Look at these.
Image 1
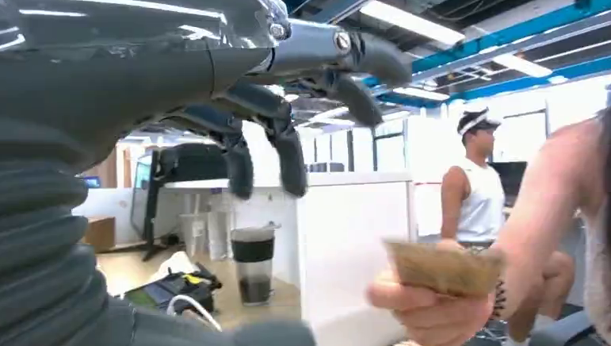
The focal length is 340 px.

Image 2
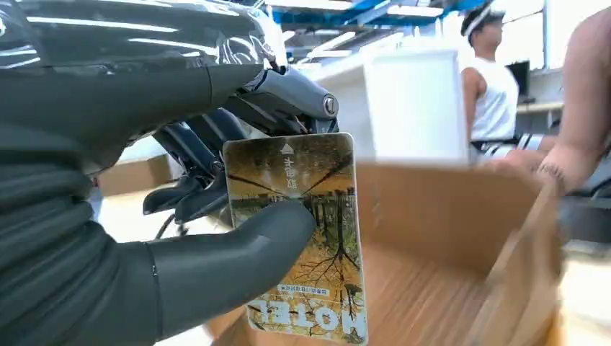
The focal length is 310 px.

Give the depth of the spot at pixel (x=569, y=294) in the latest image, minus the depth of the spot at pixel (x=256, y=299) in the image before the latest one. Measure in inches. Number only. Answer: -16.9
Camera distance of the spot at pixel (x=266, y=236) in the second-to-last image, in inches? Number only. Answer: 25.2
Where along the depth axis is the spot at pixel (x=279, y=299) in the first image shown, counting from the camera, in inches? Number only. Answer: 26.5
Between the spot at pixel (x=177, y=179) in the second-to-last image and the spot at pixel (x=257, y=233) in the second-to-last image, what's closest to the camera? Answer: spot at pixel (x=257, y=233) in the second-to-last image
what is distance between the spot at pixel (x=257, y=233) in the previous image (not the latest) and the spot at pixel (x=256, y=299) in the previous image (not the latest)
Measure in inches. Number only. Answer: 5.0
